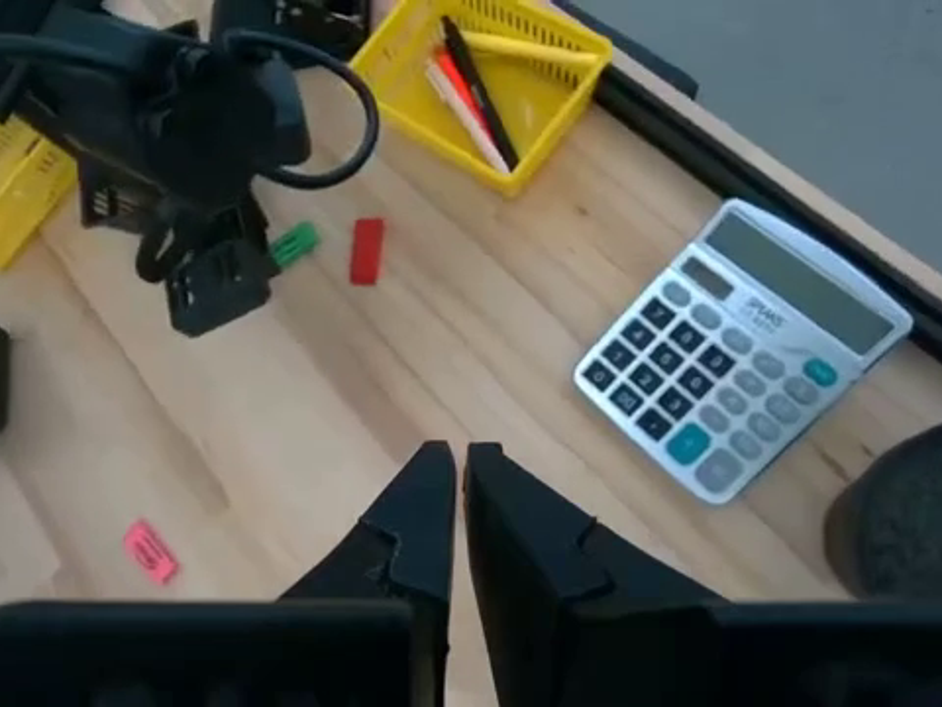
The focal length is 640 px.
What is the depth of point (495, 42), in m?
0.453
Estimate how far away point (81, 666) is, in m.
0.035
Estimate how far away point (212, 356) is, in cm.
49.1
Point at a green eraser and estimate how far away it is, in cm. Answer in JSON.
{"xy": [297, 244], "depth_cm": 48.7}
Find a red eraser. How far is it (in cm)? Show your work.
Location: (371, 228)
Edges: (363, 282), (370, 218)
Span in the image = √((370 − 363)² + (282 − 218)²) = 64 px
Actual span ≈ 4.9 cm
Depth = focal length × actual span ÷ span in the image = 640 × 4.9 ÷ 64 = 49.0 cm
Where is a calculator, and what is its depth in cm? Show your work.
Location: (758, 326)
Edges: (646, 452), (831, 252)
Span in the image = √((831 − 646)² + (452 − 252)²) = 272 px
Actual span ≈ 14.9 cm
Depth = focal length × actual span ÷ span in the image = 640 × 14.9 ÷ 272 = 35.1 cm
